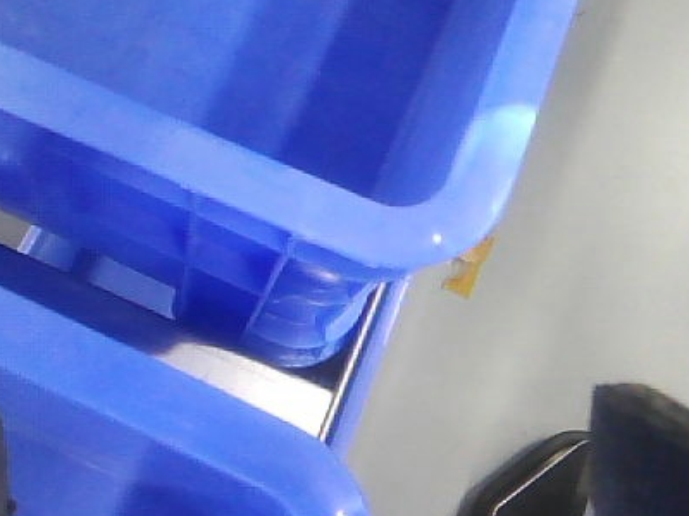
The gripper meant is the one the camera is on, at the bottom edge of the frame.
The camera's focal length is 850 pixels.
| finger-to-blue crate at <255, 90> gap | 281 millimeters |
